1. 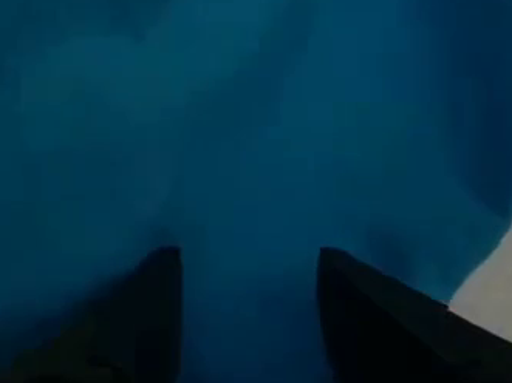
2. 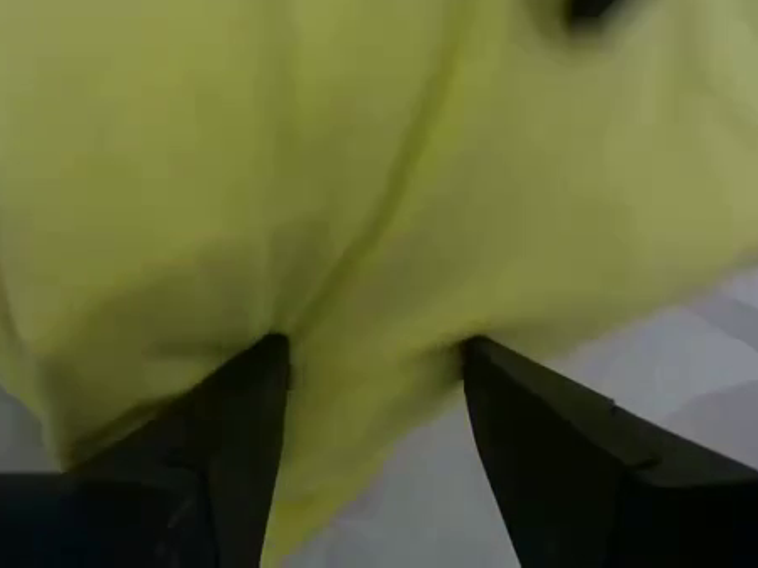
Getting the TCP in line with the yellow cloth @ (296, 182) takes 1.8 centimetres to the left and 3.4 centimetres up.
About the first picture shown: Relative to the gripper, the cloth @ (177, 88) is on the left.
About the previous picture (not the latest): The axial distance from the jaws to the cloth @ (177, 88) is 2.4 centimetres.
